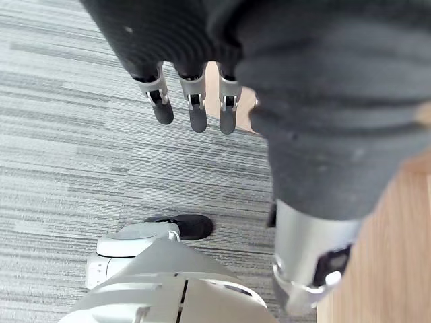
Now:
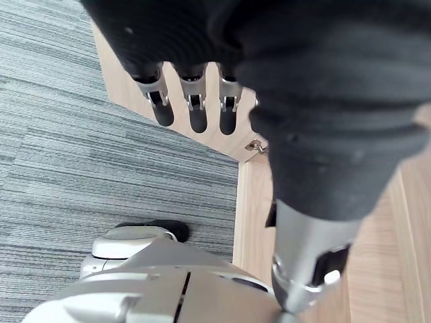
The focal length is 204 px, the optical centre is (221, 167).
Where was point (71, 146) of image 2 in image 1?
[170, 155]
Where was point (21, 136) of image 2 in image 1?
[130, 149]
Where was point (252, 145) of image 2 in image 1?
hidden
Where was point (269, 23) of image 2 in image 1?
on the gripper
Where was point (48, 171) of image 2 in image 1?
[155, 178]
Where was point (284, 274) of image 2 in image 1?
on the gripper
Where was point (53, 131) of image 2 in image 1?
[154, 142]
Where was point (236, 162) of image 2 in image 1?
hidden
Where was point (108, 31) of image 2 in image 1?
on the gripper
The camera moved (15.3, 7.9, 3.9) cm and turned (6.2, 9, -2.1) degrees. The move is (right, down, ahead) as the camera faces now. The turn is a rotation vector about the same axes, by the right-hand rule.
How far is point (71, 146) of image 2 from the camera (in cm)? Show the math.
In image 1: (170, 155)
Lens distortion: small
With the camera's turn undone = (170, 155) rotated by (-6.2, -9, 2.1) degrees = (134, 175)
Disparity in x = 134 - 71 = 63 px
Pixels from centre = 134 - 221 = -87 px
Depth = (focal length × move right - pixels from centre × move ahead) / disparity = (204 × 15.3 - (-87) × 3.9) / 63 = (3121.2 - (-339.3)) / 63 = 3460.5 / 63 = 54.9 cm
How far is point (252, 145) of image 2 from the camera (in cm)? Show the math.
In image 1: hidden, so can't triangulate
Depth by eye ≈ 55.4 cm
